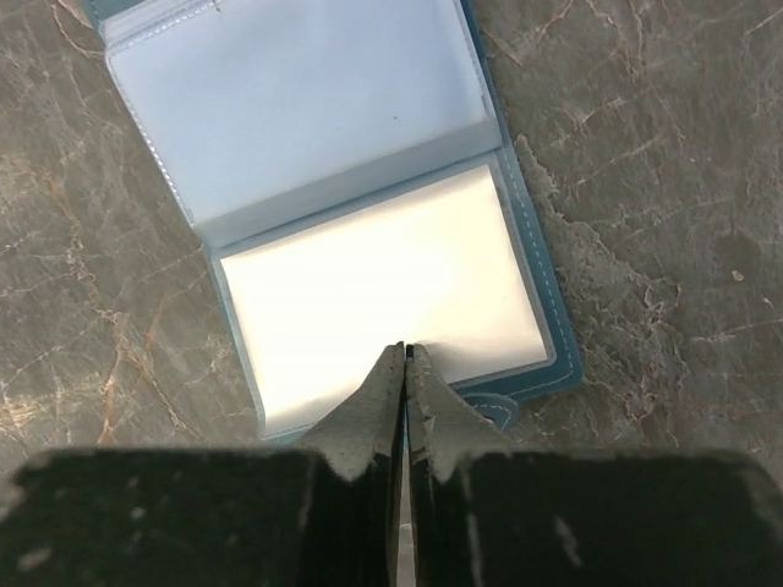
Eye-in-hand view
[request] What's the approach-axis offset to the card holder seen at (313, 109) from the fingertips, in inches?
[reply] 2.2 in.
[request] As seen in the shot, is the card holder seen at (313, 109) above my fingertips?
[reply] Yes.
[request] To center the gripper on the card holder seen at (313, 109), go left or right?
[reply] Left.
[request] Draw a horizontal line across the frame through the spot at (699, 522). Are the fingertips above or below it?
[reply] Above.
